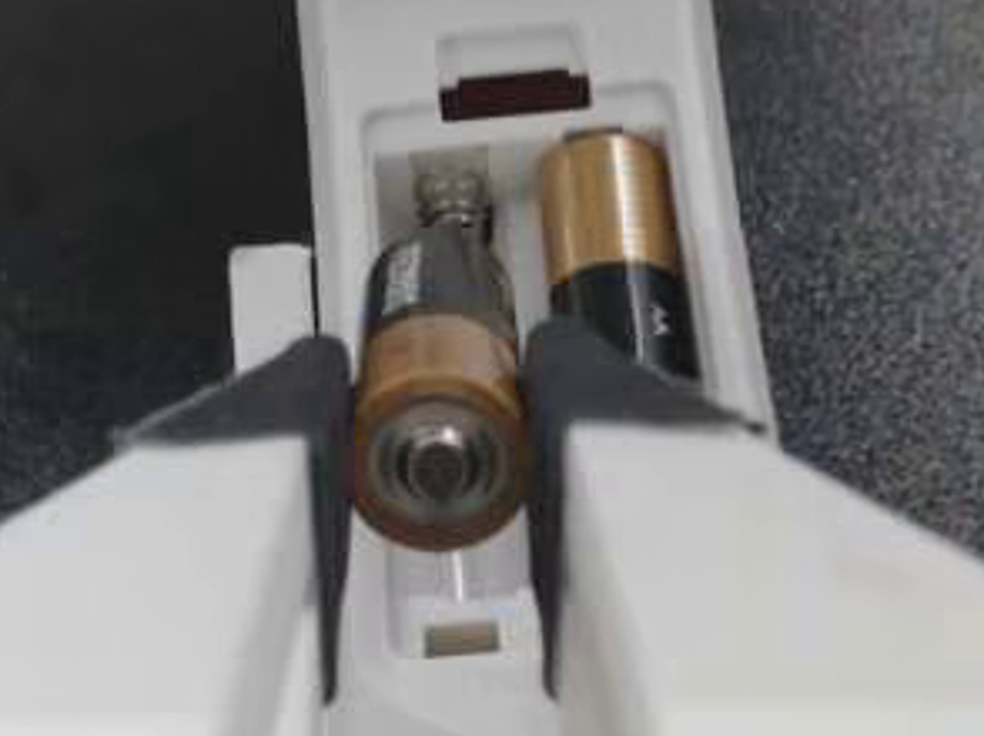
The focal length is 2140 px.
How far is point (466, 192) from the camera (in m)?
0.227
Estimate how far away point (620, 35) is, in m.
0.228
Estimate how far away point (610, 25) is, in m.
0.229
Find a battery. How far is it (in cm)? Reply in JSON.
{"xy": [614, 249], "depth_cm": 21.7}
